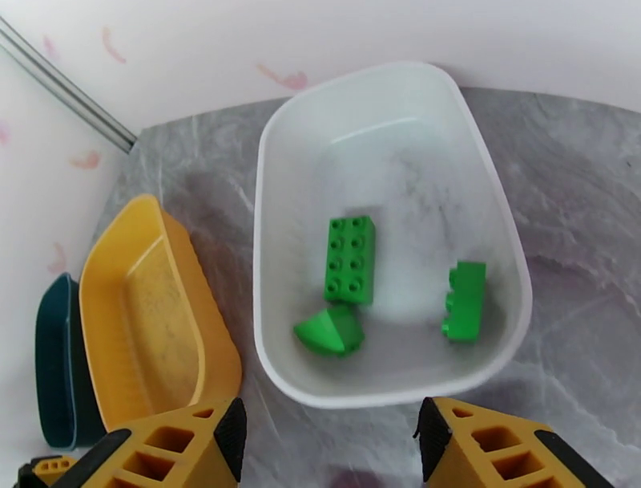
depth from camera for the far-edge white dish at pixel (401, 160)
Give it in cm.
28.0 centimetres
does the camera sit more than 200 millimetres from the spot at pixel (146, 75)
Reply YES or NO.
YES
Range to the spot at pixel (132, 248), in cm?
35.6 centimetres
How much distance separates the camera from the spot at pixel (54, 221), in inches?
17.9 inches
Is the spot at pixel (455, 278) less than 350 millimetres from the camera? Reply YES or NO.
YES
